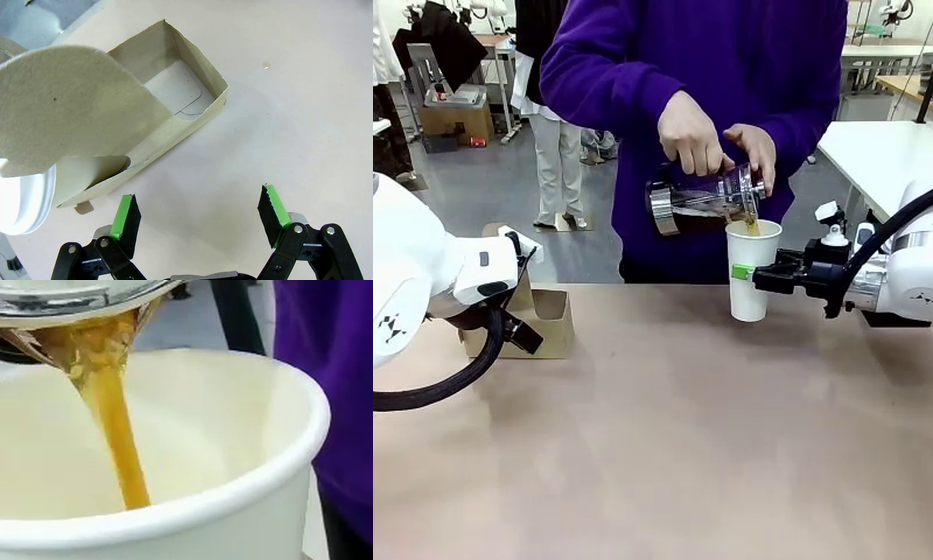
From the camera's point of view, is the surface at (72, 427) more than 8 cm away? Yes or no?
yes
Which one is less deep in the scene, the surface at (140, 525) or the surface at (56, 414)?
It looks like the surface at (140, 525) is nearer.
What is the distance between the surface at (72, 427) and the surface at (56, 414), measured point to point?
Best guess: 0.5 cm.
So how far is the surface at (200, 451) from the surface at (140, 525)?
Roughly 7.1 cm in a straight line.
What distance is the surface at (200, 451) from the camera at?
13.2 cm.
